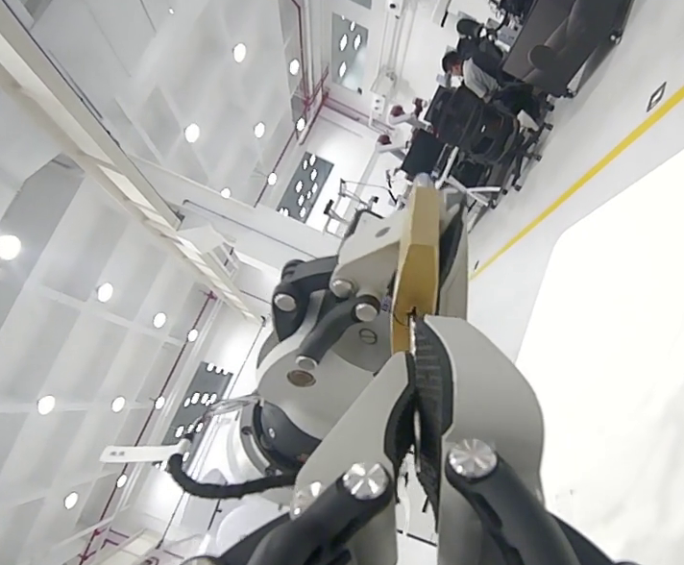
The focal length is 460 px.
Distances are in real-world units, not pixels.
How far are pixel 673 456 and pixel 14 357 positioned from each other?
5.326 m

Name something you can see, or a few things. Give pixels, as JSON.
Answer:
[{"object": "key", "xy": [404, 337]}]

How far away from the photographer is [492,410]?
0.089 m

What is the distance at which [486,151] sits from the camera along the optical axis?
4.259m

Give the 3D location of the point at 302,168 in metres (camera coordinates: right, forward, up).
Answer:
(-0.538, 7.212, 1.713)

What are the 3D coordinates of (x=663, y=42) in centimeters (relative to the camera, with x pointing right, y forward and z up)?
(169.2, 235.2, 128.1)

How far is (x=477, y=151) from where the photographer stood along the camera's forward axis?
170.63 inches

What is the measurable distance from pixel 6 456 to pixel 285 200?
4635mm

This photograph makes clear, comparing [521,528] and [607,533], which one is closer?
[521,528]

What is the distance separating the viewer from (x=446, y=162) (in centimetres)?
468.0

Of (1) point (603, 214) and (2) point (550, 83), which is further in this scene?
(2) point (550, 83)

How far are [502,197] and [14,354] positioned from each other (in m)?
4.904

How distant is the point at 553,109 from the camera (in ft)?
13.813

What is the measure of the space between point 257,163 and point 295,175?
1.927ft

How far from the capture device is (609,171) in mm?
2325

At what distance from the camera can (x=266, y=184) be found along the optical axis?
7143mm

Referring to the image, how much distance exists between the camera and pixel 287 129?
734.9 cm

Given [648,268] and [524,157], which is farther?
[524,157]
